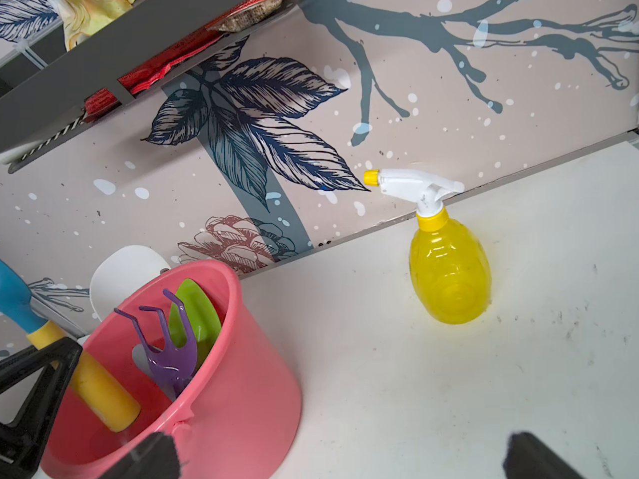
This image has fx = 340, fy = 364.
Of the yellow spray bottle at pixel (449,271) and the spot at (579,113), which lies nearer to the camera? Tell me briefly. That's the yellow spray bottle at pixel (449,271).
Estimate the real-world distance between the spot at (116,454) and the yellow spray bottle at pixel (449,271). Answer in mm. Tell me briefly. Estimated: 320 mm.
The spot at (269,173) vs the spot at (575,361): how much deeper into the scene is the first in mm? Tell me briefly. 301 mm, approximately.
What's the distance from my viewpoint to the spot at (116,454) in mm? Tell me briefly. The camera is 246 mm from the spot at (116,454).
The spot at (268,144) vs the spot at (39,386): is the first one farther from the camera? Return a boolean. True
